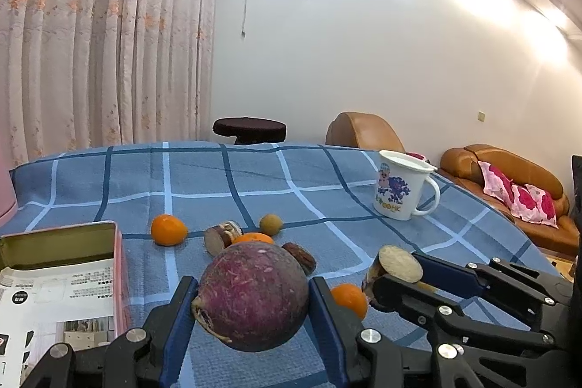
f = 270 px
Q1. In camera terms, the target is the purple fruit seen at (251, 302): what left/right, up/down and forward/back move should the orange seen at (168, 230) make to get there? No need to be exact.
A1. right 0.09 m, then down 0.01 m, then back 0.19 m

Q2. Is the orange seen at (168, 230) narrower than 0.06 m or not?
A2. yes

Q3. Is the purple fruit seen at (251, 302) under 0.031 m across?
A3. no

